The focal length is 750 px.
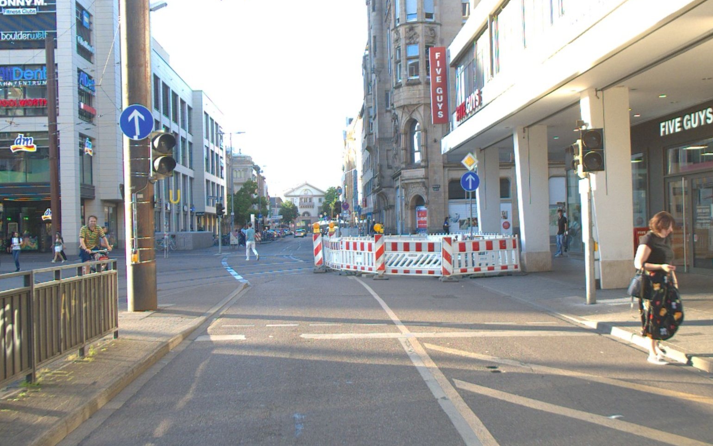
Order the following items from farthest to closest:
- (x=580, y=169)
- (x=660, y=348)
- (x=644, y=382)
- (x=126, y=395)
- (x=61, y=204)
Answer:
(x=61, y=204)
(x=580, y=169)
(x=660, y=348)
(x=644, y=382)
(x=126, y=395)

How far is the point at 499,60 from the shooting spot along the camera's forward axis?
22313 millimetres

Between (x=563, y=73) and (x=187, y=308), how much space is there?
8602 millimetres

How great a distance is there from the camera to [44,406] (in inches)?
230

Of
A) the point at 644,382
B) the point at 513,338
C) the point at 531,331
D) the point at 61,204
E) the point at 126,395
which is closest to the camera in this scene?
the point at 126,395

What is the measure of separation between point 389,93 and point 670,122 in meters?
43.9

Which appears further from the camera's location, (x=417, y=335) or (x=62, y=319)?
(x=417, y=335)

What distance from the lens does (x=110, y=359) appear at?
7954 mm

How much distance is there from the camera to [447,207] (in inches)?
2038

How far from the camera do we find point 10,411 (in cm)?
567

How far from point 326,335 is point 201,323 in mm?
2358

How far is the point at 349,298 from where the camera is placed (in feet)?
51.3

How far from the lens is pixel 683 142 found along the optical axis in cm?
1982

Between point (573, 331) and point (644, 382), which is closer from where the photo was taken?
point (644, 382)

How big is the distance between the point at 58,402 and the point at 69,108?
4836cm

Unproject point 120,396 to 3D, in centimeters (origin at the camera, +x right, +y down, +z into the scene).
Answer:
(-216, 151, 679)

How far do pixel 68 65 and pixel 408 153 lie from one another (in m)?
24.0

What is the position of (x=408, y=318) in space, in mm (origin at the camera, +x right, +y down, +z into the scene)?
(857, 1496, 12237)

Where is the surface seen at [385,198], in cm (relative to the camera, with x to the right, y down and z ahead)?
(253, -205, 6571)

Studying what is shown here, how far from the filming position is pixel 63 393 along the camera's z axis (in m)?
6.37

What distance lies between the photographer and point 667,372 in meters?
7.84

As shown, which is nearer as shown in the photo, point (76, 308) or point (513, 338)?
point (76, 308)

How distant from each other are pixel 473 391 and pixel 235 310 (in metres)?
7.44
